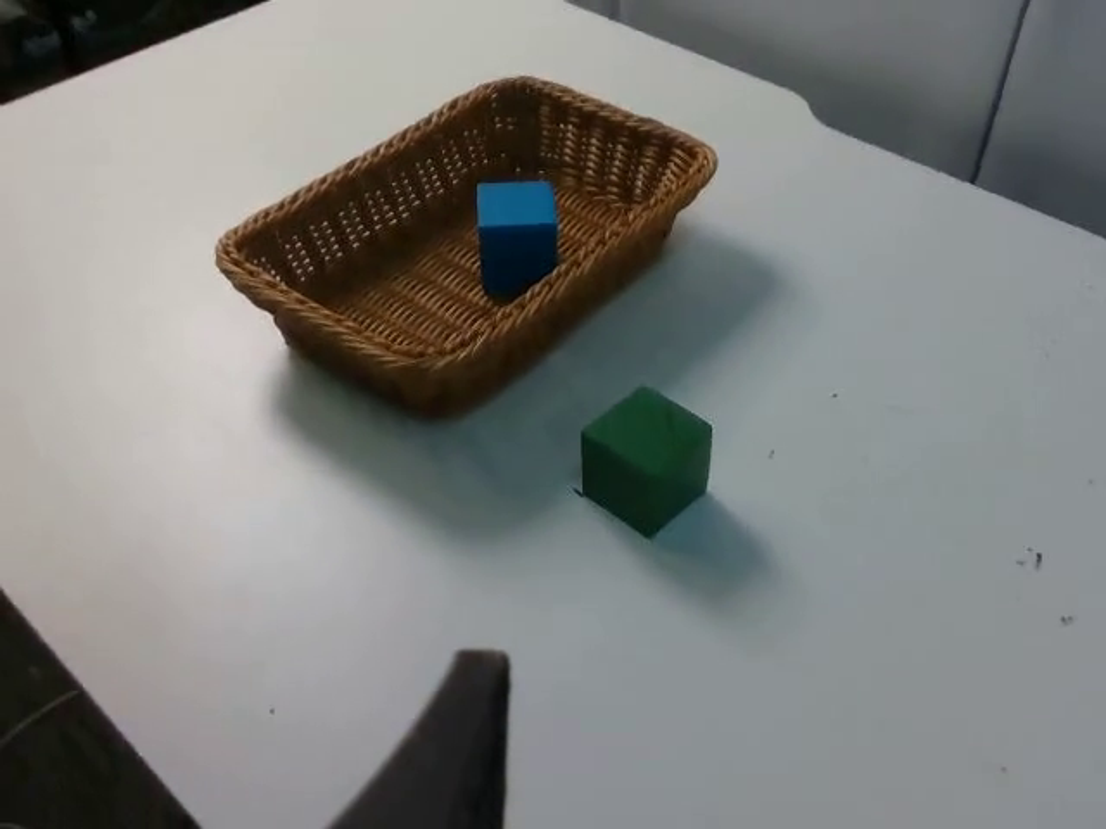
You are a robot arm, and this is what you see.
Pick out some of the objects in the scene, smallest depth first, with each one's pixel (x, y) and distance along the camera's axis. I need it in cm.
- green cube: [645, 460]; 52.8 cm
- blue cube: [515, 220]; 65.3 cm
- brown wicker basket: [367, 270]; 71.2 cm

